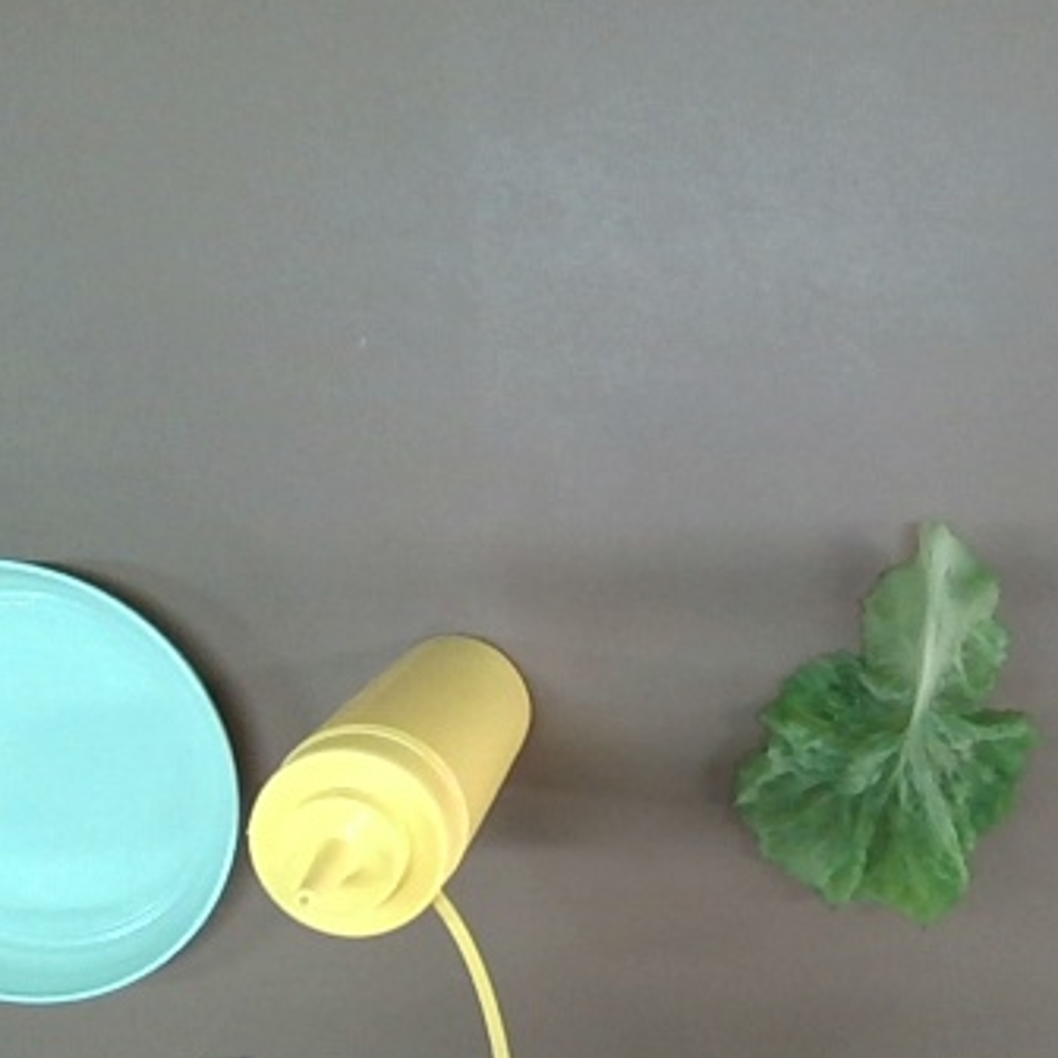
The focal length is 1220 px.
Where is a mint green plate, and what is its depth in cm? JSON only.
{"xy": [1, 760], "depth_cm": 53.4}
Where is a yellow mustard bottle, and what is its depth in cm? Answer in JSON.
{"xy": [366, 820], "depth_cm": 36.0}
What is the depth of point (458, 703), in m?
0.45
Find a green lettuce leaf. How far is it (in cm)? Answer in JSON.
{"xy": [876, 782], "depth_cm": 51.8}
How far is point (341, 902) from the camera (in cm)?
36.5
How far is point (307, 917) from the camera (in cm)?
36.9
